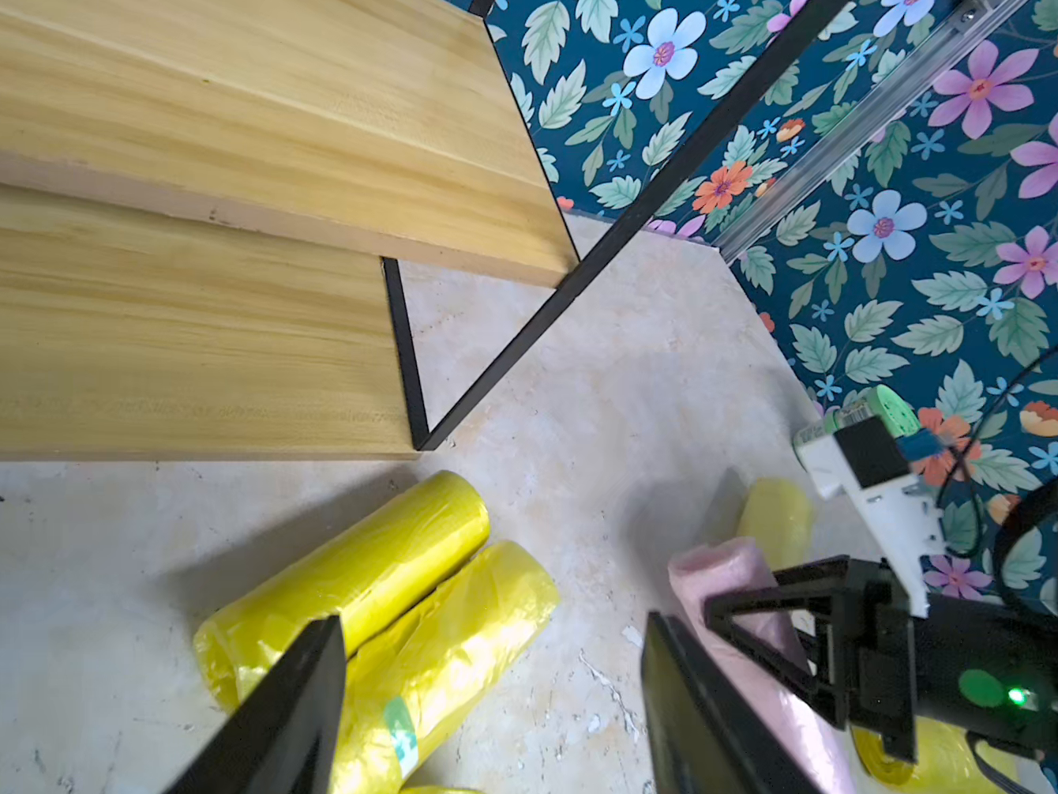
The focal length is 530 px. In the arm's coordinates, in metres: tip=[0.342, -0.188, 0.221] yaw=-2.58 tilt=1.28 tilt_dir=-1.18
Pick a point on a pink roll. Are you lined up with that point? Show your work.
Pink roll: at (710, 571)
Going straight down, the gripper lands at: (261, 783)
Gap right in the image ≈ 0.208 m
Gap up in the image ≈ 0.095 m
Image right, in the arm's axes = (cos(yaw), sin(yaw)) = (cos(-2.58), sin(-2.58)) = (-0.846, -0.533)
Image up, in the arm's axes = (-sin(yaw), cos(yaw)) = (0.533, -0.846)
Move = gap right × image right + gap up × image up = 0.208 × (-0.846, -0.533) + 0.095 × (0.533, -0.846) = (-0.125, -0.191) m
Goal = tip + move = (0.342, -0.188) + (-0.125, -0.191) = (0.217, -0.379) m
Length of the move = √((-0.125)² + (-0.191)²) = 0.228 m
Lined up (within 0.02 m)? 0.228 ≥ 0.02, so no
